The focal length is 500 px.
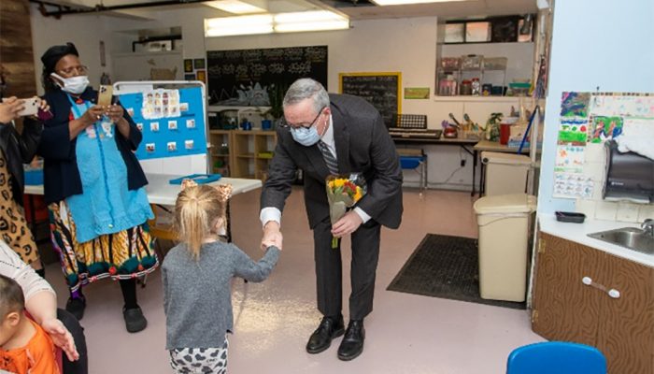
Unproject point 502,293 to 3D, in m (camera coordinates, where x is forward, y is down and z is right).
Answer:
(3.29, 0.70, 1.15)

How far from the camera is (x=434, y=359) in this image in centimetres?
262

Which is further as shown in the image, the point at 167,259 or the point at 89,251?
the point at 89,251

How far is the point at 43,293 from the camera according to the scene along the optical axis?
1703mm

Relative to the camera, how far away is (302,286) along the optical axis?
363cm

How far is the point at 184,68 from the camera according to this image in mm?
8023

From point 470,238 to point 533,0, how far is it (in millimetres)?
2952

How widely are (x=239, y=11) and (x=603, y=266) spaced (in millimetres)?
6213

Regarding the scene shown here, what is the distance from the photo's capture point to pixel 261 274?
1848mm

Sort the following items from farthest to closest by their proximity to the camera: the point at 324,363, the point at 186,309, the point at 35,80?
the point at 35,80, the point at 324,363, the point at 186,309

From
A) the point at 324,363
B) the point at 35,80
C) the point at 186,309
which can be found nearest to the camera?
the point at 186,309

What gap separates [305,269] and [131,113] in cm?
176

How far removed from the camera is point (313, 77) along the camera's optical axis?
745 centimetres

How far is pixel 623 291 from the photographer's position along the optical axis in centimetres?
227

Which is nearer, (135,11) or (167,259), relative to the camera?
(167,259)

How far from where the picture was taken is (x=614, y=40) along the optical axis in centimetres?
271

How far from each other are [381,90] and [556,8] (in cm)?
445

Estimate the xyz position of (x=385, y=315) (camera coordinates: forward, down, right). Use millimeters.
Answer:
(3152, 806, 367)

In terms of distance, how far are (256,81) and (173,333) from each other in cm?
632

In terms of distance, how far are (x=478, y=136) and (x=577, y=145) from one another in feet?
12.5

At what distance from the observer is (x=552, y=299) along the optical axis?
2.68 metres

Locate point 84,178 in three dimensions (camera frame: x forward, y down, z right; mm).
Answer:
(2750, -49, -1328)

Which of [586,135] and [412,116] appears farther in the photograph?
[412,116]
